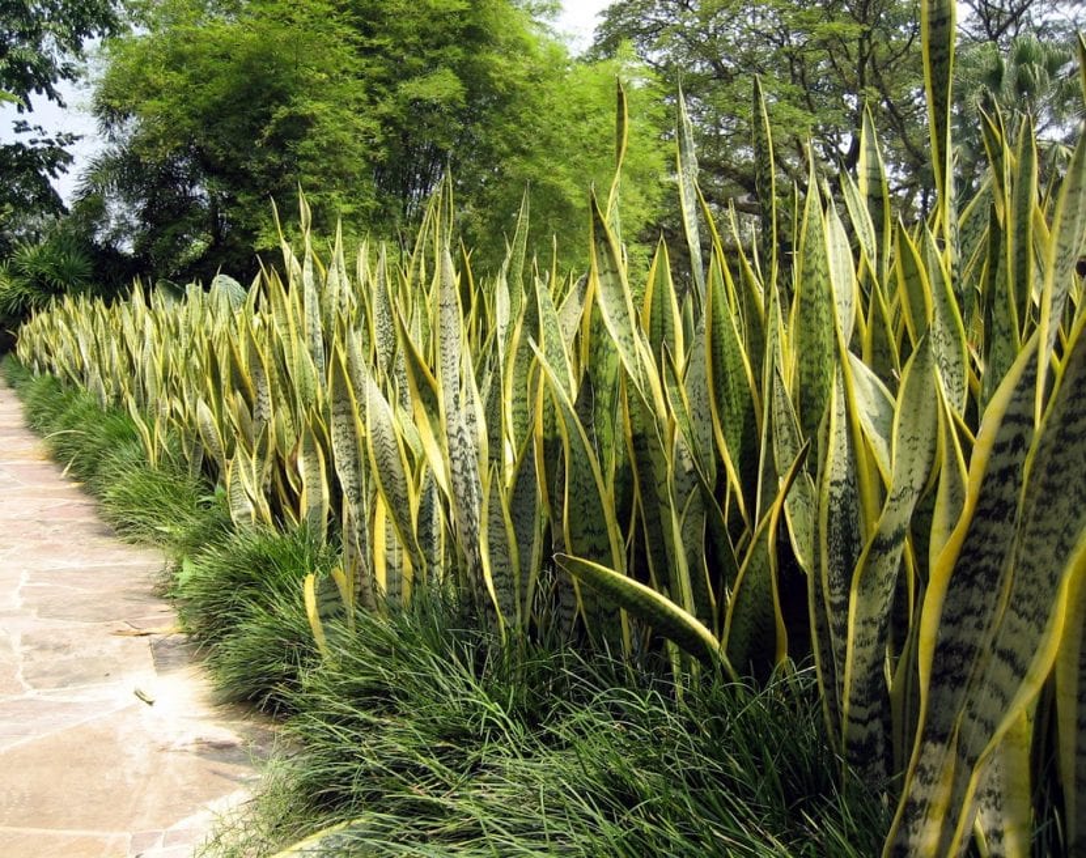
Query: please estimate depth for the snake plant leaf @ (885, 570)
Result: I'd estimate 2.02 meters.
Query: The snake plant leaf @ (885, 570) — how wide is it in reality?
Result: I'd put it at 0.06 meters.
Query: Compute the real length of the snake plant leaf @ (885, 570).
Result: Maybe 0.60 meters.
